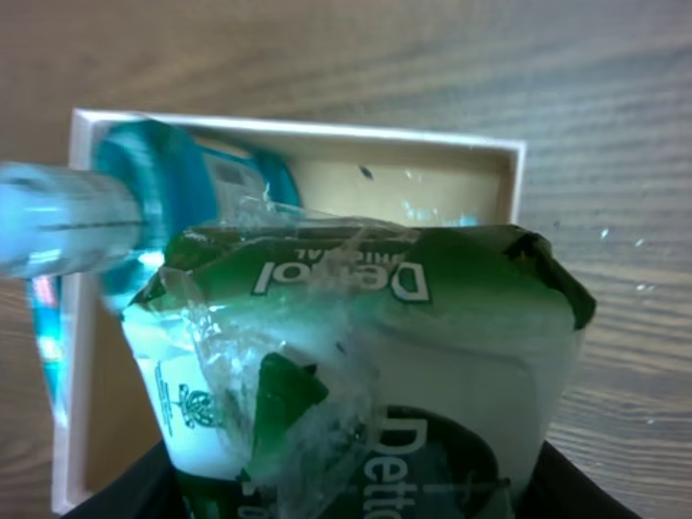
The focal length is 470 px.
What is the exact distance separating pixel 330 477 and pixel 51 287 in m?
0.328

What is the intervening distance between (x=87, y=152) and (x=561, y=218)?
0.772ft

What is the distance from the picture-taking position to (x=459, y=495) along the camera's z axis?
0.202 ft

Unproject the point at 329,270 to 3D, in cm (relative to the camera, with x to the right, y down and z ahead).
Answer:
(-0.2, 0.1, 6.1)

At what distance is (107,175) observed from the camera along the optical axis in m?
0.154

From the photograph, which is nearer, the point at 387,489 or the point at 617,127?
the point at 387,489

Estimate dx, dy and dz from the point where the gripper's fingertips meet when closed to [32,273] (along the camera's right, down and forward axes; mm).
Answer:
(-88, -31, 35)

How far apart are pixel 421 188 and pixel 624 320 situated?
5.09 inches

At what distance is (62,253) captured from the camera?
0.130 m

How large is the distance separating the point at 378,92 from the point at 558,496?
24.7 cm

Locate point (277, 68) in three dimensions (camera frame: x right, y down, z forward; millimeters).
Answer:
(-42, -117, 286)

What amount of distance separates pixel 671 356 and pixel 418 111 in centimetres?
18.7

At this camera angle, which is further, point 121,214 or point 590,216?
point 590,216

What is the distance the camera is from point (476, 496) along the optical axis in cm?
6.2

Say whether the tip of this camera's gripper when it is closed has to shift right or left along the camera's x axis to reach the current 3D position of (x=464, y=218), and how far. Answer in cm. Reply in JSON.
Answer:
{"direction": "right", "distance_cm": 6.6}

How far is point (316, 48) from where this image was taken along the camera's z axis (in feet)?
0.916

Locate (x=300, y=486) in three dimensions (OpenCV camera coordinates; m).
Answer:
(-0.006, 0.030, 0.061)

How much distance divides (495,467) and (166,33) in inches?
13.00

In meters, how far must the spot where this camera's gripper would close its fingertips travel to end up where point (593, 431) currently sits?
0.214

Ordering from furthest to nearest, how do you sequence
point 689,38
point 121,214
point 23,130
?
point 23,130
point 689,38
point 121,214

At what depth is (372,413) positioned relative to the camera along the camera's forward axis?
5.7cm

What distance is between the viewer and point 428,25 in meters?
0.261

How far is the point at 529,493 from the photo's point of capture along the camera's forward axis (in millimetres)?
65

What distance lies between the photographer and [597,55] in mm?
240

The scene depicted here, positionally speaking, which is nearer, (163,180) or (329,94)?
(163,180)

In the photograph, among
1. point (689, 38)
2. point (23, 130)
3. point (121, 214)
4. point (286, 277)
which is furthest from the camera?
point (23, 130)

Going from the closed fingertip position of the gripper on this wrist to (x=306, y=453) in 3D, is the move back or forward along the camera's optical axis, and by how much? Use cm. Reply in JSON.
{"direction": "back", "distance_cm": 3.6}
